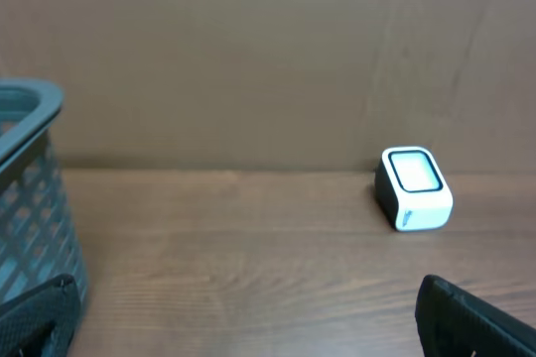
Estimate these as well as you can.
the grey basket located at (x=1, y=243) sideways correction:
left by 0.184 meters
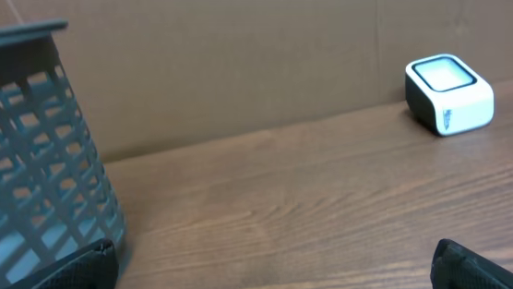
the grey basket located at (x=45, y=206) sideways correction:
left by 0.192 meters
